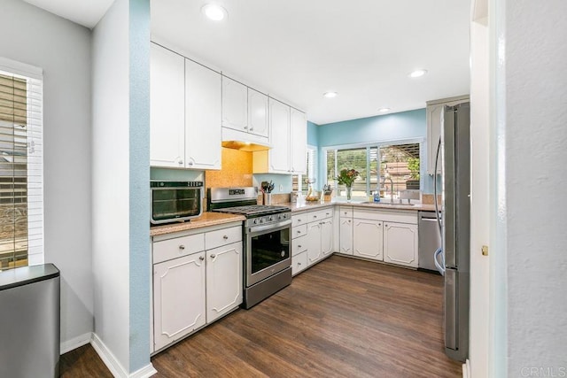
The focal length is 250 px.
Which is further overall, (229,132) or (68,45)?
(229,132)

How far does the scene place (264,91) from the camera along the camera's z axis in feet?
10.1

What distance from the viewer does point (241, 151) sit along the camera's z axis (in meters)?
3.25

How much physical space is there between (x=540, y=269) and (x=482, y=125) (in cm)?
117

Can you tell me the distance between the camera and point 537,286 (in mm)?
407

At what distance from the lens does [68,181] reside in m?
1.78

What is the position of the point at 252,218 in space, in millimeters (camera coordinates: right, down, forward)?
(-296, 283, 2398)

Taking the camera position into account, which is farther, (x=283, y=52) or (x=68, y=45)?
(x=283, y=52)

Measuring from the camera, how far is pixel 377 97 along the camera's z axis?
11.3 ft

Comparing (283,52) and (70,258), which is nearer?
(70,258)

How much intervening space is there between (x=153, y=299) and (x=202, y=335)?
0.56 metres

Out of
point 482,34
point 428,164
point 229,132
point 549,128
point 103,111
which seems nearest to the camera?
point 549,128

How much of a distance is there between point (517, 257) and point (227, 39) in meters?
2.27

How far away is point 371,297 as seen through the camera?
8.55ft

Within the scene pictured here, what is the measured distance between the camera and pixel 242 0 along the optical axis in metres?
1.61

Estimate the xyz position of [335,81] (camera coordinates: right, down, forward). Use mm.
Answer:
(603, -1257, 2881)

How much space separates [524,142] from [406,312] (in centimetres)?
238

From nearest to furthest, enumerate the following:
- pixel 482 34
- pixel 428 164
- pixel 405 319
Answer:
pixel 482 34, pixel 405 319, pixel 428 164

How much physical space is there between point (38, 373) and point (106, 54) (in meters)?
1.99

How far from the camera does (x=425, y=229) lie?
328 cm

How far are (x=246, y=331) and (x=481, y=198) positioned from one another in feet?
6.19

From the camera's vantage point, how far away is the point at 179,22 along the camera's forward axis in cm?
182

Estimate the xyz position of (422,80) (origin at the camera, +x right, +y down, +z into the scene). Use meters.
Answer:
(1.60, -1.26, 2.86)
